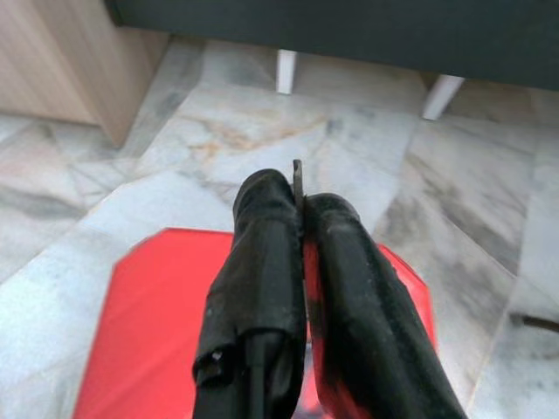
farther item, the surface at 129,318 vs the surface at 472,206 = The surface at 472,206
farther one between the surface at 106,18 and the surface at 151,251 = The surface at 106,18
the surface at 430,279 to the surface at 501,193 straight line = 31.2 cm
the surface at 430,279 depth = 75.6 cm
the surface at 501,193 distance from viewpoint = 86.3 cm
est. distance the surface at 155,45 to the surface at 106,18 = 23.0 cm
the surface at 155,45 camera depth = 94.1 cm
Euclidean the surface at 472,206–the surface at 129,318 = 81.9 cm
